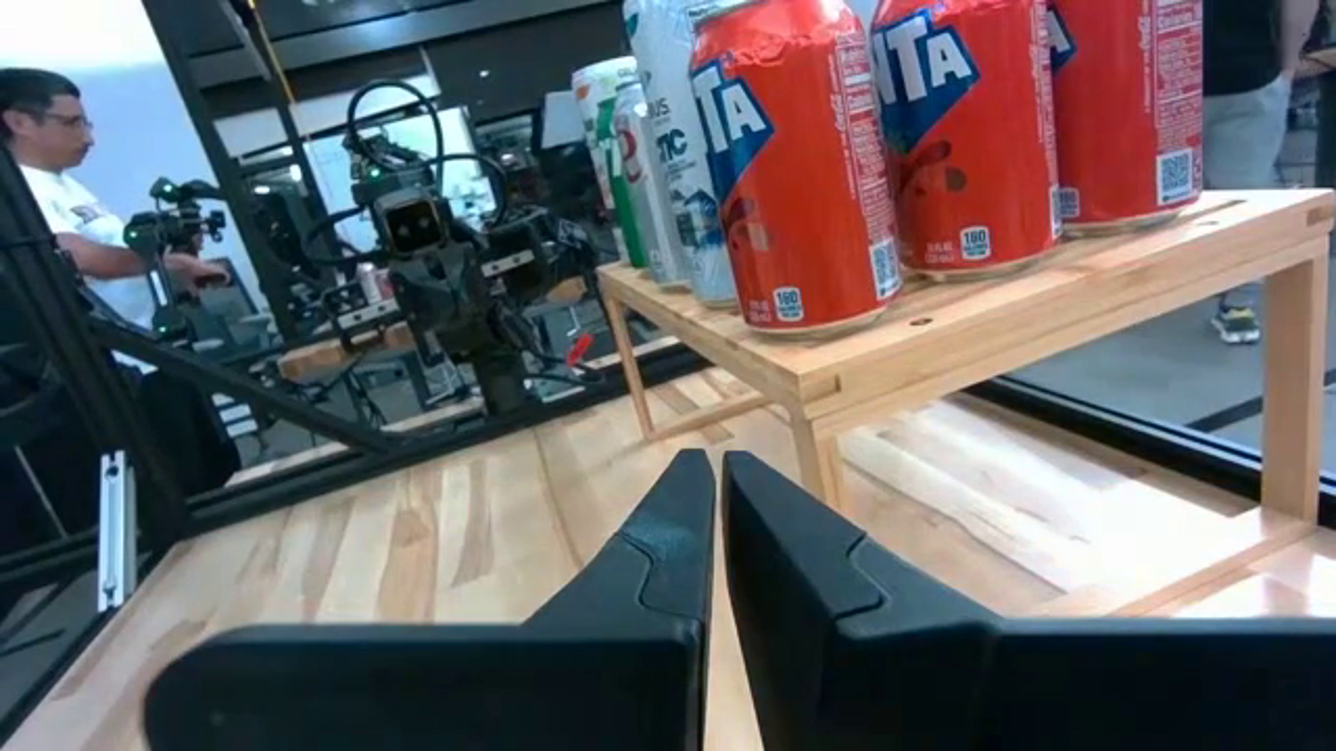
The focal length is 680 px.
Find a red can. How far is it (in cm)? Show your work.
Position in the image: (781, 65)
Edges: (712, 179), (881, 151)
Apparent size = √((881 − 712)² + (179 − 151)²) = 171 px
Actual size ≈ 6.4 cm
Depth = focal length × actual size / apparent size = 680 × 6.4 / 171 = 25.5 cm
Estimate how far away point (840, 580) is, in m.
0.065
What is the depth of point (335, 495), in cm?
62.9
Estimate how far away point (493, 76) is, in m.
3.446
